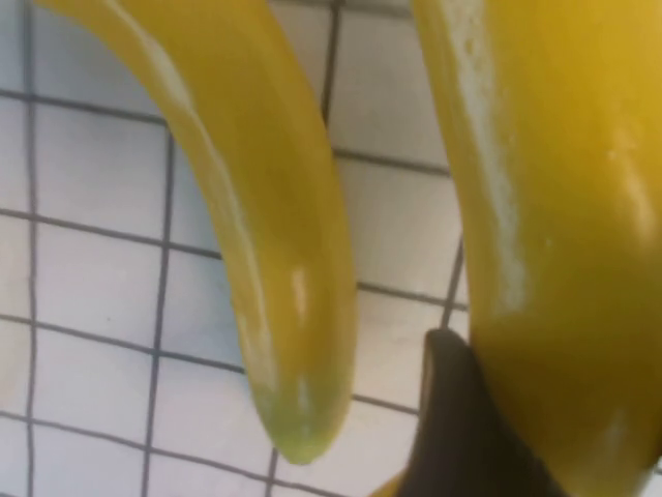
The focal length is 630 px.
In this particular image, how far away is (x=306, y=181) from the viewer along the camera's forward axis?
0.549ft

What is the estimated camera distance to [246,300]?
0.590ft

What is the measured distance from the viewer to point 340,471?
0.767ft

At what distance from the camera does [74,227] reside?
22.4 centimetres

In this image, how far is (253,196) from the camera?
0.165 metres

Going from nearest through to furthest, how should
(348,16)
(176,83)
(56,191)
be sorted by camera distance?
(176,83) → (348,16) → (56,191)

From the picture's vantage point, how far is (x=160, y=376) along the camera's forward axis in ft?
0.768

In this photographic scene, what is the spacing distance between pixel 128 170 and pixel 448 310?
4.66 inches

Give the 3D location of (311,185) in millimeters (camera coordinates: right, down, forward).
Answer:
(-5, -21, 169)

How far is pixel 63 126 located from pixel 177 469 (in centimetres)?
13.3

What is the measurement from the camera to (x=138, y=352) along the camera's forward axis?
0.233 metres

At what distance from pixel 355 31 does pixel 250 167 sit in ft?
0.197

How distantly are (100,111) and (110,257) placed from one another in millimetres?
51

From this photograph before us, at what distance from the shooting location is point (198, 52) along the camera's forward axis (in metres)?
0.155

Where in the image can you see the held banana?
(559, 229)

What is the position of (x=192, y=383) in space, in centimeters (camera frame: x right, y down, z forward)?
(-5.0, 4.5, 23.3)

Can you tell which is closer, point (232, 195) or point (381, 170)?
point (232, 195)

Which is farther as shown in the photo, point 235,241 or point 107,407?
point 107,407
